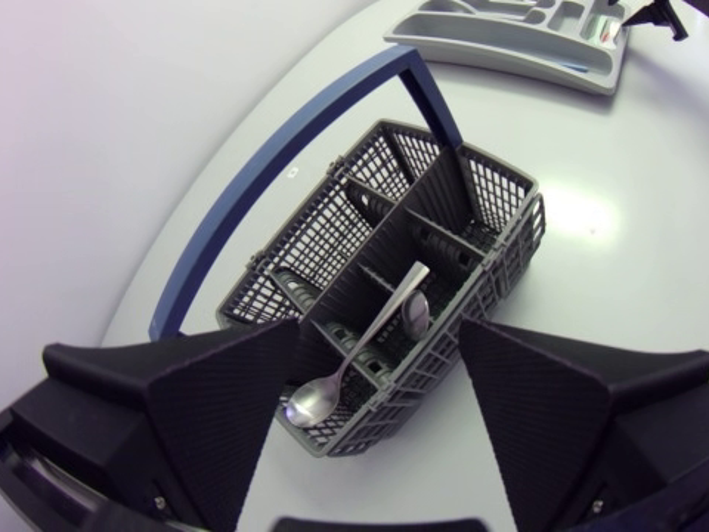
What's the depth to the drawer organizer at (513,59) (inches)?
around 13 in
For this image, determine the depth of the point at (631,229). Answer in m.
around 0.24 m
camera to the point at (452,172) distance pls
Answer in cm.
around 24 cm
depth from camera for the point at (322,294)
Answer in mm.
around 224 mm
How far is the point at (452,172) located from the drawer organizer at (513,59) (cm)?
around 24 cm
